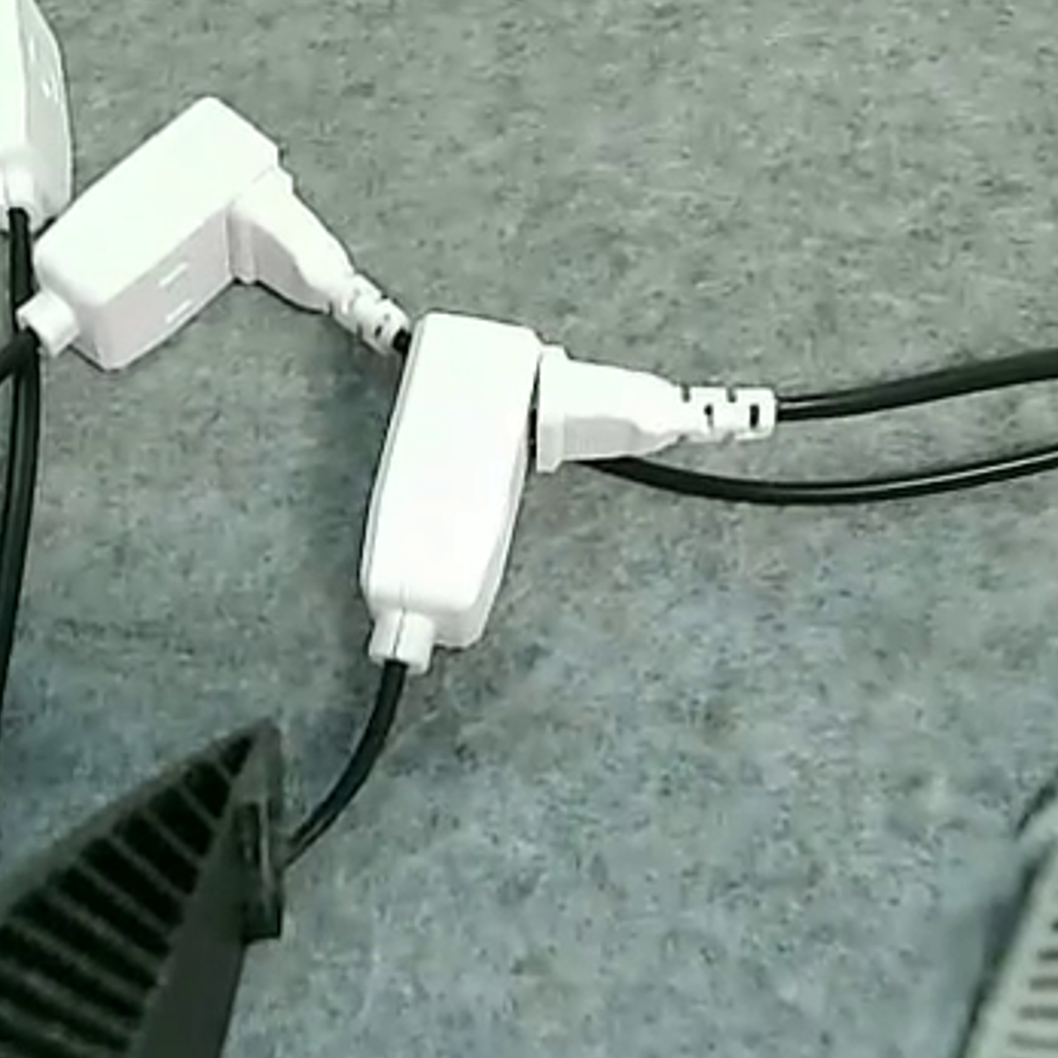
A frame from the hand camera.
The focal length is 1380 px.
Is the breadth of the plug at column 455, row 443 smaller than 4 centimeters?
A) Yes B) No
A
Say the depth of the plug at column 455, row 443.
A) 20.9 centimeters B) 10.9 centimeters
A
Next, the distance between the plug at column 455, row 443 and the white connector at column 199, row 214.
A) 7.2 centimeters B) 14.8 centimeters
A
Along its longest axis, how long is the plug at column 455, row 443?
A) 5.5 centimeters B) 1.2 centimeters C) 2.5 centimeters D) 0.5 centimeters
A
